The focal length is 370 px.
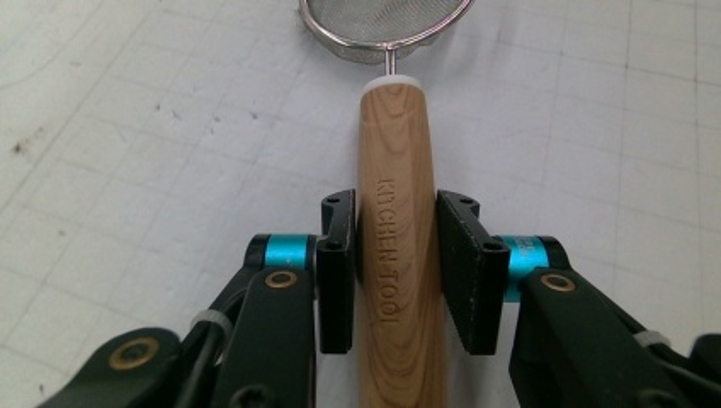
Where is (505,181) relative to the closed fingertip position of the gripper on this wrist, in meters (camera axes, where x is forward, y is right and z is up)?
(0.010, 0.039, 0.015)

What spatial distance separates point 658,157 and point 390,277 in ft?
0.352

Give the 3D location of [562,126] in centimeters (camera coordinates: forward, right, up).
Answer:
(13.1, 7.2, 2.8)

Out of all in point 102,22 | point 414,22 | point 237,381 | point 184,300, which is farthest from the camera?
point 102,22

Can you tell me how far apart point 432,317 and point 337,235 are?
0.095 ft

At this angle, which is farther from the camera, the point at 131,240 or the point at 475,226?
the point at 131,240

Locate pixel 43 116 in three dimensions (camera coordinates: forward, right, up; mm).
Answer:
(144, -124, 34)

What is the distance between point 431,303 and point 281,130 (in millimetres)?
85

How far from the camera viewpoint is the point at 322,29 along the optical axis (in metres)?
0.133

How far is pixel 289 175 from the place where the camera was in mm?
128

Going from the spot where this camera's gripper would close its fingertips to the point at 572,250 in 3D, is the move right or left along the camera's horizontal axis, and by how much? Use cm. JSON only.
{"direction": "right", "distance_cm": 5.6}

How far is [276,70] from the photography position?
147 mm

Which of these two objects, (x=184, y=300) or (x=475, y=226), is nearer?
(x=475, y=226)

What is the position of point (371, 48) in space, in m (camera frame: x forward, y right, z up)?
(0.127, 0.004, 0.054)

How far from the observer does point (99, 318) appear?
0.366 feet

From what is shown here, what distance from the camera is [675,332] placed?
0.337 feet

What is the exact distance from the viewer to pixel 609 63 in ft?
0.461

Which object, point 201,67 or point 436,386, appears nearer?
point 436,386

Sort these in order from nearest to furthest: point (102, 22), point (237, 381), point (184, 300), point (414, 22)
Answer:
point (237, 381) → point (184, 300) → point (414, 22) → point (102, 22)

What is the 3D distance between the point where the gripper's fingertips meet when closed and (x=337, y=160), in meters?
0.033

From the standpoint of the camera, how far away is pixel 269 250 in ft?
0.252

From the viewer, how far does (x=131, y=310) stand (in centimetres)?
11.2

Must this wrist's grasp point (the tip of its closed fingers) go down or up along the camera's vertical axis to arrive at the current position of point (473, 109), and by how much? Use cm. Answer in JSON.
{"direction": "up", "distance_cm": 4.2}

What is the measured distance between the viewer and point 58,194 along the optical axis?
12.9 centimetres

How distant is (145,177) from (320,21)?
0.293ft

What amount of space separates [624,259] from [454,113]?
0.072 meters

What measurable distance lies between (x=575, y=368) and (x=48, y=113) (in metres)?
0.188
